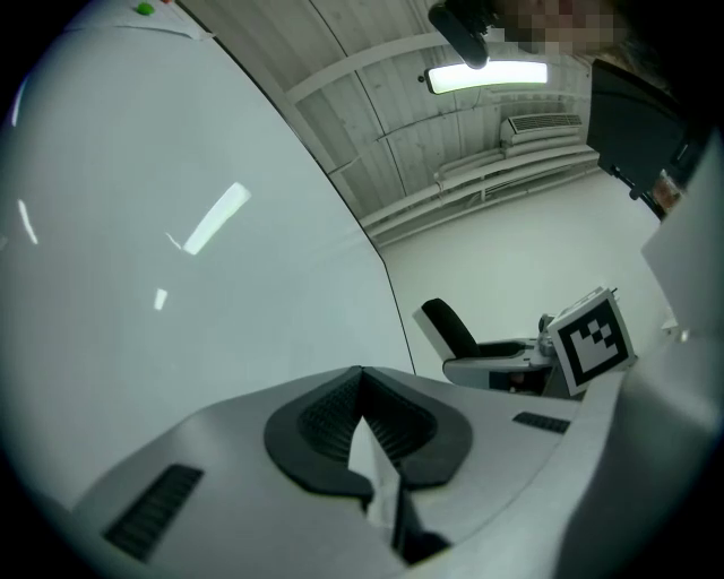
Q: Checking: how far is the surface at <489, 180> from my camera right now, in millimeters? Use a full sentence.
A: The surface at <489, 180> lies at roughly 1368 millimeters from the camera.
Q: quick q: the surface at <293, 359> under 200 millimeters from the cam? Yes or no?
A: yes
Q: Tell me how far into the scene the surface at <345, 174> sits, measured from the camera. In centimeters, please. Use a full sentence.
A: The surface at <345, 174> appears at a camera distance of 154.4 centimeters.
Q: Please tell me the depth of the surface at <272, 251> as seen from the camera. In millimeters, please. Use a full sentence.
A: The surface at <272, 251> sits 149 millimeters from the camera.
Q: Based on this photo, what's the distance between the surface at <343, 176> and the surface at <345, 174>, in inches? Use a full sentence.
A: A string stretched from the surface at <343, 176> to the surface at <345, 174> would measure 1.9 inches.
